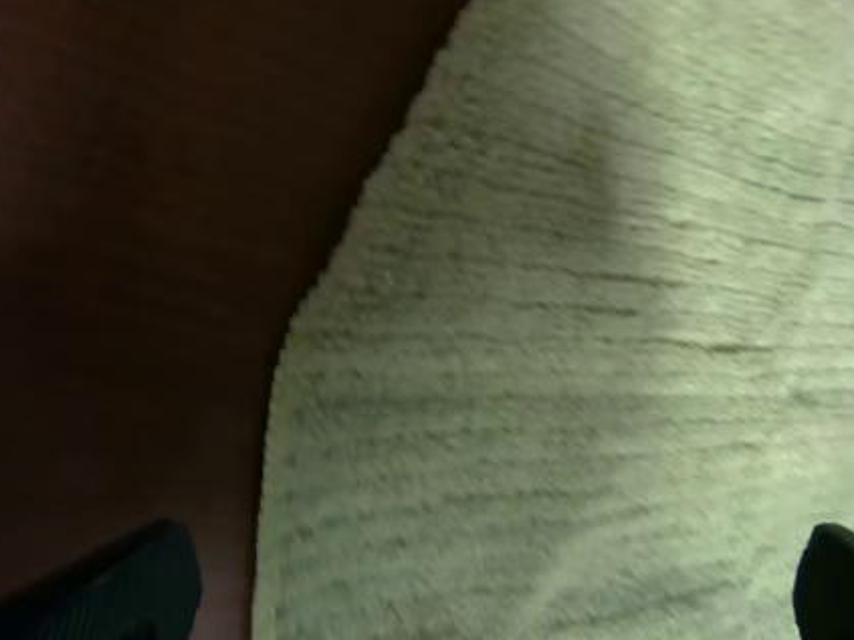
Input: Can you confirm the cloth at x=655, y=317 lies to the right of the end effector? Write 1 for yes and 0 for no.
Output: 1
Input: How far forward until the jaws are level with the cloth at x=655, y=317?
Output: 3.0 inches.
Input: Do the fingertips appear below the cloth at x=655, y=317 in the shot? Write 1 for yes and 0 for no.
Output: 1.
